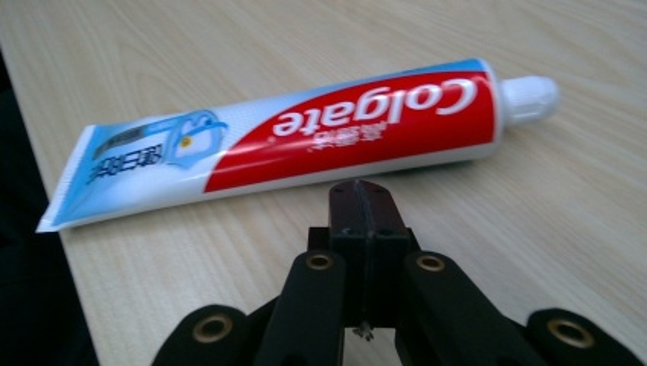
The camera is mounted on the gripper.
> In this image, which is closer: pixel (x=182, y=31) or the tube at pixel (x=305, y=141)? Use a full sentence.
Of the two, pixel (x=182, y=31) and the tube at pixel (x=305, y=141), the one nearest the camera is the tube at pixel (x=305, y=141).
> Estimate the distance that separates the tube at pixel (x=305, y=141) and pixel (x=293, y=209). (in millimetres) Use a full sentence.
The direct distance between the tube at pixel (x=305, y=141) and pixel (x=293, y=209) works out to 32 mm.
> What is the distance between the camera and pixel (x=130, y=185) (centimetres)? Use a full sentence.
Seen from the camera, pixel (x=130, y=185) lies at a depth of 13.8 cm.
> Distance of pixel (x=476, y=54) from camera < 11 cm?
no
